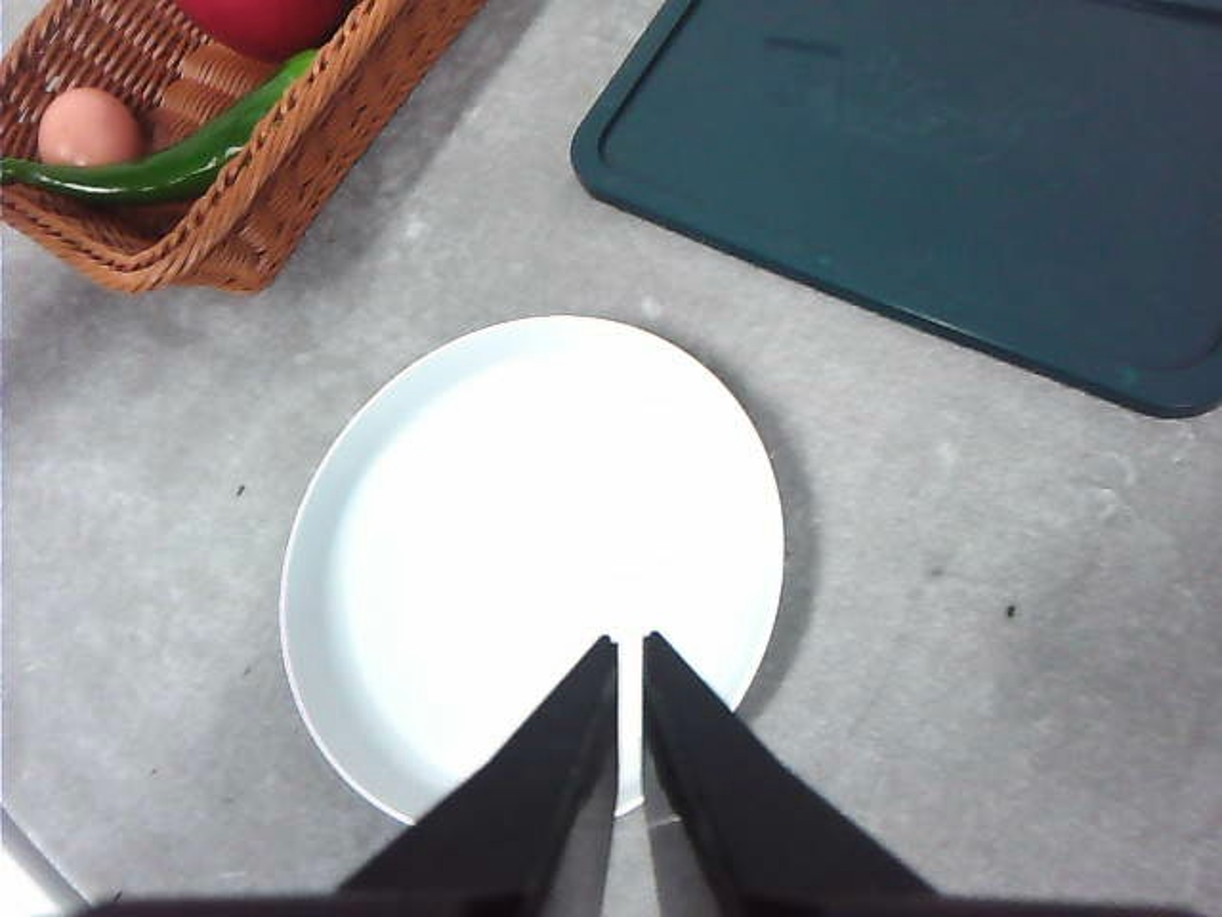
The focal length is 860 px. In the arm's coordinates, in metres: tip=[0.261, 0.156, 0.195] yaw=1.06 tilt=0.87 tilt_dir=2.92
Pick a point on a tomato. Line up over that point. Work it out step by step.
Tomato: pixel (270, 29)
Spot straight below the gripper: (797, 776)
Offset right in the picture ≈ -0.217 m
Offset up in the picture ≈ 0.338 m
Picture right, in the arm's axes = (cos(yaw), sin(yaw)) = (cos(1.06), sin(1.06)) = (0.489, 0.872)
Picture up, in the arm's axes = (-sin(yaw), cos(yaw)) = (-0.872, 0.489)
Move = offset right × picture right + offset up × picture up = -0.217 × (0.489, 0.872) + 0.338 × (-0.872, 0.489) = (-0.401, -0.024) m
Target = tip + move = (0.261, 0.156) + (-0.401, -0.024) = (-0.140, 0.132) m
Distance to move = √((-0.401)² + (-0.024)²) = 0.402 m
Lined up to begin with (within 0.02 m)? 0.402 ≥ 0.02, so no
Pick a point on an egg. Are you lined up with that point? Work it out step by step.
Egg: pixel (86, 128)
Spot straight below the gripper: (797, 776)
Offset right in the picture ≈ -0.306 m
Offset up in the picture ≈ 0.292 m
Picture right, in the arm's axes = (cos(yaw), sin(yaw)) = (cos(1.06), sin(1.06)) = (0.489, 0.872)
Picture up, in the arm's axes = (-sin(yaw), cos(yaw)) = (-0.872, 0.489)
Move = offset right × picture right + offset up × picture up = -0.306 × (0.489, 0.872) + 0.292 × (-0.872, 0.489) = (-0.404, -0.124) m
Target = tip + move = (0.261, 0.156) + (-0.404, -0.124) = (-0.143, 0.032) m
Distance to move = √((-0.404)² + (-0.124)²) = 0.423 m
Lined up (within 0.02 m)? 0.423 ≥ 0.02, so no
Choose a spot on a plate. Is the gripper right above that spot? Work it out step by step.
Plate: pixel (554, 486)
Spot straight below the gripper: (797, 776)
Offset right in the picture ≈ -0.080 m
Offset up in the picture ≈ 0.102 m
Picture right, in the arm's axes = (cos(yaw), sin(yaw)) = (cos(1.06), sin(1.06)) = (0.489, 0.872)
Picture up, in the arm's axes = (-sin(yaw), cos(yaw)) = (-0.872, 0.489)
Move = offset right × picture right + offset up × picture up = -0.080 × (0.489, 0.872) + 0.102 × (-0.872, 0.489) = (-0.128, -0.020) m
Target = tip + move = (0.261, 0.156) + (-0.128, -0.020) = (0.133, 0.136) m
Distance to move = √((-0.128)² + (-0.020)²) = 0.130 m
Lined up (within 0.02 m)? 0.130 ≥ 0.02, so no
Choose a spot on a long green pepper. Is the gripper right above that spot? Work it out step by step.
Long green pepper: pixel (176, 172)
Spot straight below the gripper: (797, 776)
Offset right in the picture ≈ -0.254 m
Offset up in the picture ≈ 0.261 m
Picture right, in the arm's axes = (cos(yaw), sin(yaw)) = (cos(1.06), sin(1.06)) = (0.489, 0.872)
Picture up, in the arm's axes = (-sin(yaw), cos(yaw)) = (-0.872, 0.489)
Move = offset right × picture right + offset up × picture up = -0.254 × (0.489, 0.872) + 0.261 × (-0.872, 0.489) = (-0.352, -0.094) m
Target = tip + move = (0.261, 0.156) + (-0.352, -0.094) = (-0.091, 0.062) m
Distance to move = √((-0.352)² + (-0.094)²) = 0.364 m
Lined up (within 0.02 m)? 0.364 ≥ 0.02, so no
